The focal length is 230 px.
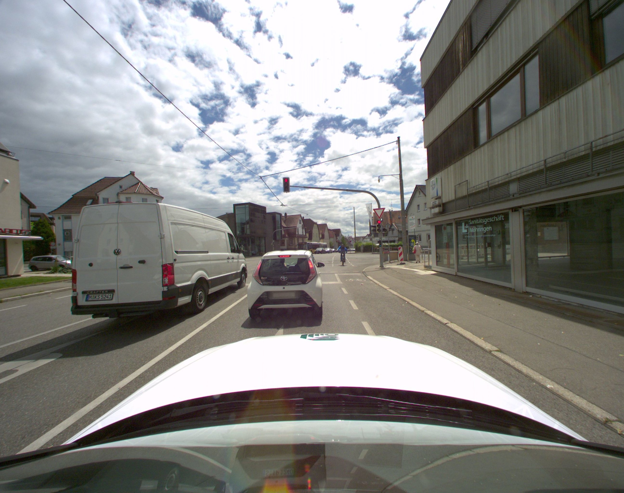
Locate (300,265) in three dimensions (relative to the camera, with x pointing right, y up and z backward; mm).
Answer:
(-355, -445, -5081)

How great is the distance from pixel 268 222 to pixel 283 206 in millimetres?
19348

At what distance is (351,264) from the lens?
19710 millimetres

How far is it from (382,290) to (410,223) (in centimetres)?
4459

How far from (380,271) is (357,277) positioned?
7.72ft

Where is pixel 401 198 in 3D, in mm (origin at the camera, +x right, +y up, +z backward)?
(8442, 4587, -23195)

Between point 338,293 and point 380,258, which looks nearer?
point 338,293

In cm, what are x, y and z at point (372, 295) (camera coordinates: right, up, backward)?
(177, -156, -742)

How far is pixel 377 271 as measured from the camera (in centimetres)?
1331

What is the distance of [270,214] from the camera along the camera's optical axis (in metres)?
52.3

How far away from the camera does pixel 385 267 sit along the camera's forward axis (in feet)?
49.4

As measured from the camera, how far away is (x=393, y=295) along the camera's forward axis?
7.30m

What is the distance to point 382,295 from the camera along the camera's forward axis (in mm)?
7272

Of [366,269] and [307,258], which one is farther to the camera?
[366,269]

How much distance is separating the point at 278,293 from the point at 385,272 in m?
8.87

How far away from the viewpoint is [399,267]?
46.6 feet

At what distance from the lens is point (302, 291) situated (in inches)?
195

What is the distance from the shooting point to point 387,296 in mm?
7160

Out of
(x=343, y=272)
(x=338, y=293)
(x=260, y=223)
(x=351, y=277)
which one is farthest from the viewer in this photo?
(x=260, y=223)

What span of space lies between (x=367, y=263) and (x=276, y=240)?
113ft

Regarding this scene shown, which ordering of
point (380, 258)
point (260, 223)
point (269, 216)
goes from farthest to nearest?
point (269, 216) → point (260, 223) → point (380, 258)

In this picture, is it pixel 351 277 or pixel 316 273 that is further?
pixel 351 277

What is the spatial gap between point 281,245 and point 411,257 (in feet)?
139
